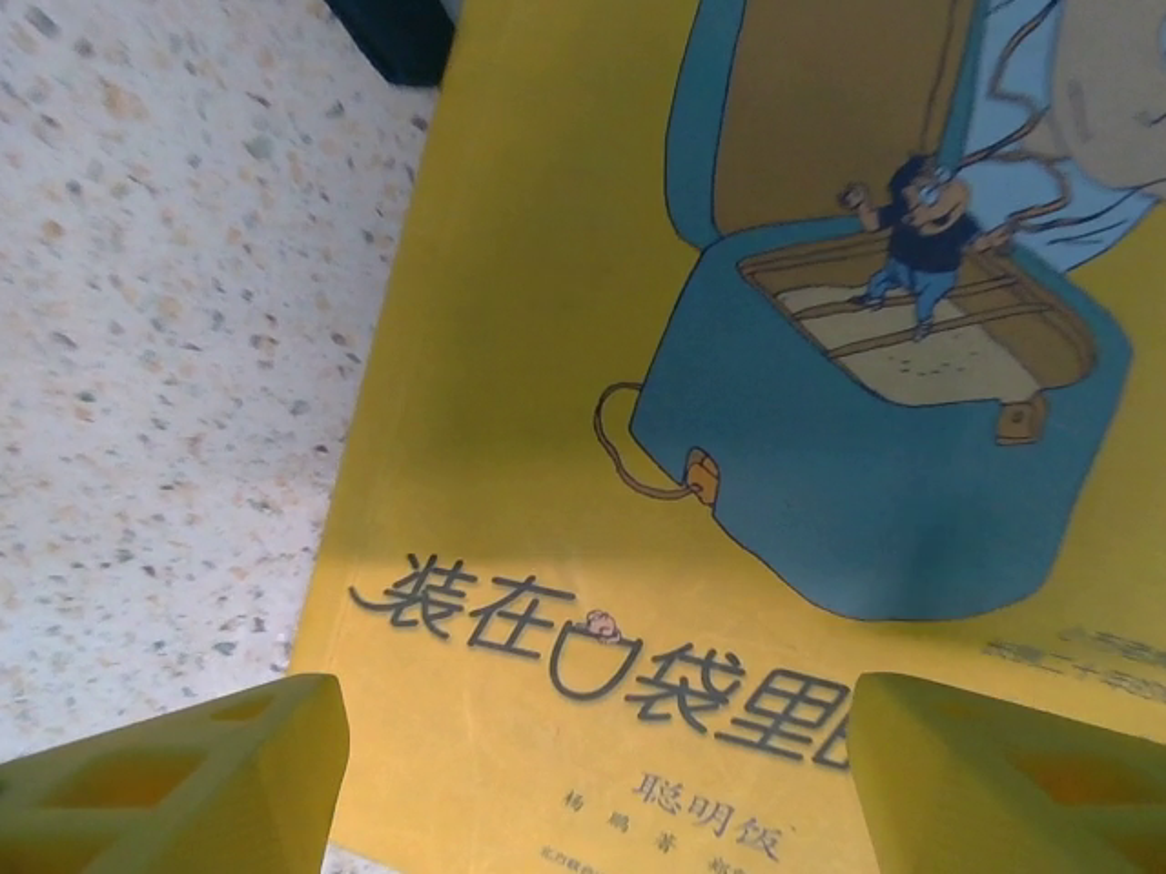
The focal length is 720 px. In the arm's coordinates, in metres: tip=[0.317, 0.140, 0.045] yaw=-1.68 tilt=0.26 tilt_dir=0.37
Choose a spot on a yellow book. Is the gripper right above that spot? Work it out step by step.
Yellow book: pixel (762, 399)
Spot straight below the gripper: (611, 633)
Gap right in the picture ~ 0.022 m
Gap up in the picture ~ 0.039 m
Picture right, in the arm's axes = (cos(yaw), sin(yaw)) = (cos(-1.68), sin(-1.68)) = (-0.109, -0.994)
Picture up, in the arm's axes = (-sin(yaw), cos(yaw)) = (0.994, -0.109)
Move = gap right * picture right + gap up * picture up = 0.022 * (-0.109, -0.994) + 0.039 * (0.994, -0.109) = (0.036, -0.026) m
Goal = tip + move = (0.317, 0.140) + (0.036, -0.026) = (0.353, 0.114) m
Length of the move = sqrt(0.036**2 + (-0.026)**2) = 0.044 m
Lined up (within 0.02 m)? 0.044 >= 0.02, so no
